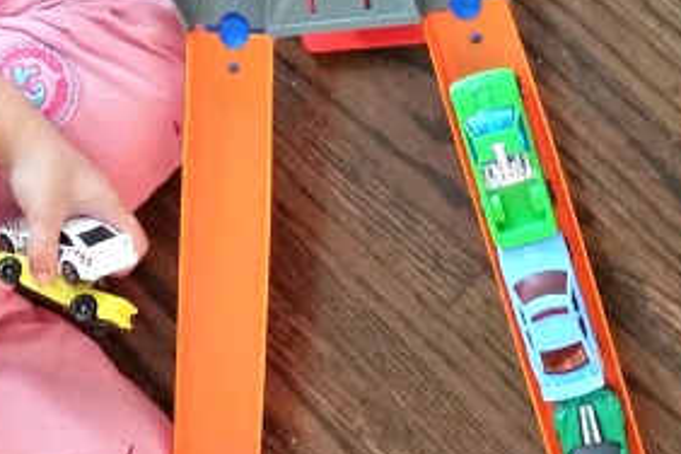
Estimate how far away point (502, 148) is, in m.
0.865
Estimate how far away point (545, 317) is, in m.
0.858
